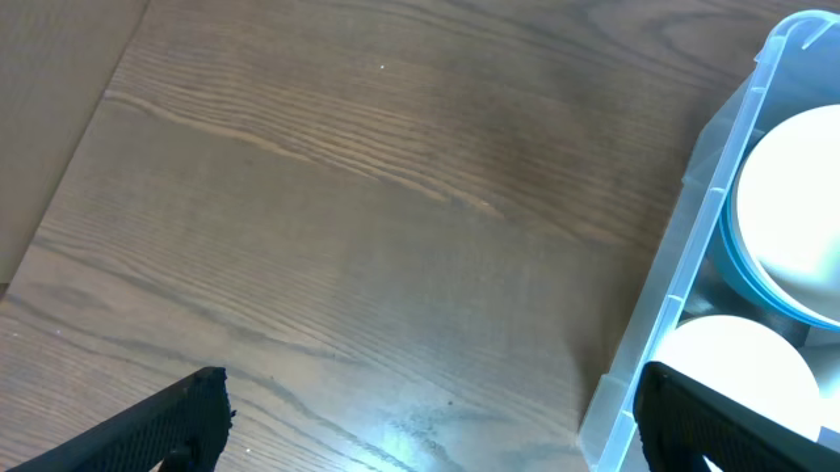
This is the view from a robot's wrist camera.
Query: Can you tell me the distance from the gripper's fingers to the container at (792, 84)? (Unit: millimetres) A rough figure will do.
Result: 438 millimetres
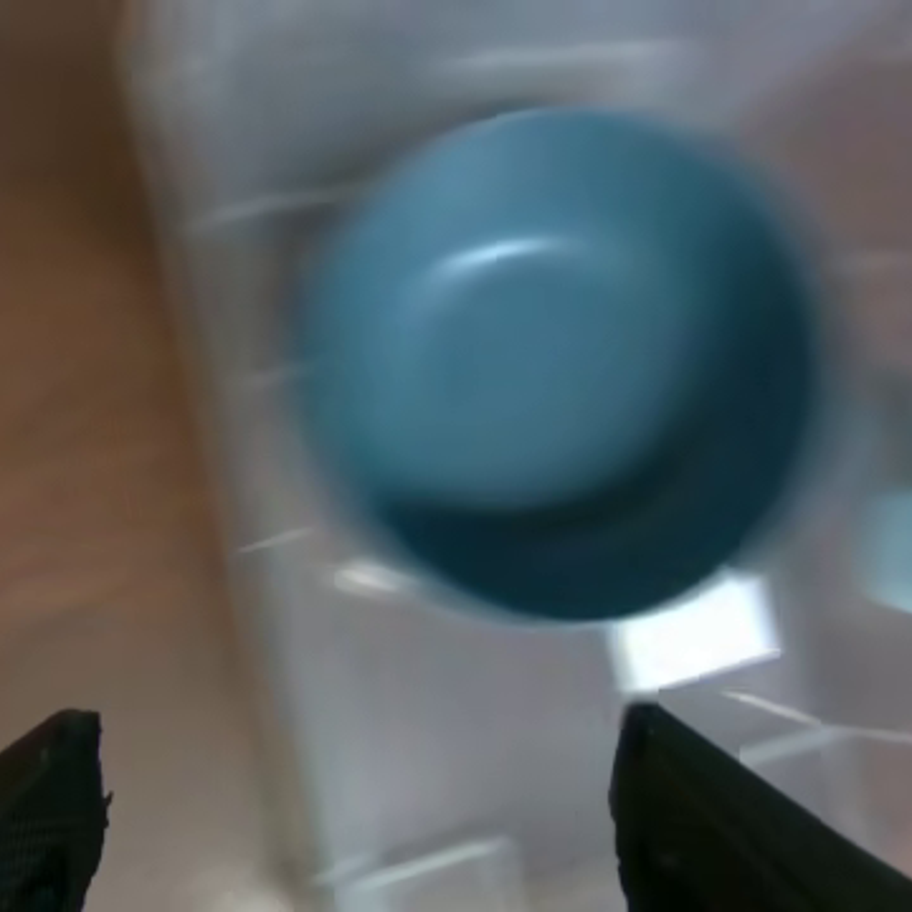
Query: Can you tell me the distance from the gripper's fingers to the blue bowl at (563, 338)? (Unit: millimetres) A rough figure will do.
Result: 268 millimetres
